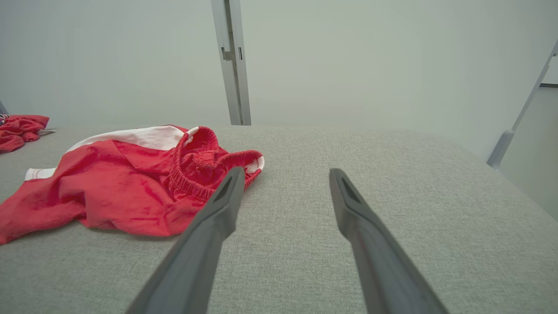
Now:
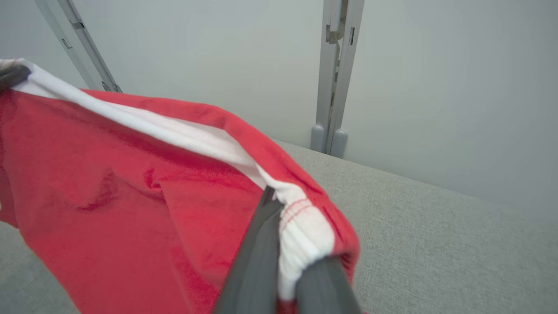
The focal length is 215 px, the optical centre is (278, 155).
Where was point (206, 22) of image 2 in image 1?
[123, 54]
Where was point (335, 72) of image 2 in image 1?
[236, 80]
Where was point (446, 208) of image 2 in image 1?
[310, 126]
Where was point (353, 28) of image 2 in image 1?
[239, 47]
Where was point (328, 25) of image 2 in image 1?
[222, 47]
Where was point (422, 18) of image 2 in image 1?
[279, 36]
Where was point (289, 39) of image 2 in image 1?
[196, 60]
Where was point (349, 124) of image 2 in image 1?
[256, 119]
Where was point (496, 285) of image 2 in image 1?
[336, 143]
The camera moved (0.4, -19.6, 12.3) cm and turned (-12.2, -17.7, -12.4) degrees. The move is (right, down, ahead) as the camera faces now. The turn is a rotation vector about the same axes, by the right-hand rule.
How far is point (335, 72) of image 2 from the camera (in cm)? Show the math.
Same point in image 1: (236, 80)
Lens distortion: small
Corrected for the turn = (236, 80) rotated by (12.2, 17.7, 12.4) degrees = (326, 23)
Shift in y = 23 - 72 = -49 px
Pixels from centre = 23 - 155 = -132 px
Depth = (focal length × move down - pixels from centre × move ahead) / shift = (215 × (-19.6) - (-132) × 12.3) / (-49) = (-4214 - (-1623.6)) / (-49) = -2590.4 / (-49) = 52.9 cm
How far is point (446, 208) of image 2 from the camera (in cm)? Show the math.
Same point in image 1: (310, 126)
Lens distortion: small
Corrected for the turn = (310, 126) rotated by (12.2, 17.7, 12.4) degrees = (399, 88)
Shift in y = 88 - 208 = -120 px
Pixels from centre = 88 - 155 = -67 px
Depth = (focal length × move down - pixels from centre × move ahead) / shift = (215 × (-19.6) - (-67) × 12.3) / (-120) = (-4214 - (-824.1)) / (-120) = -3389.9 / (-120) = 28.2 cm
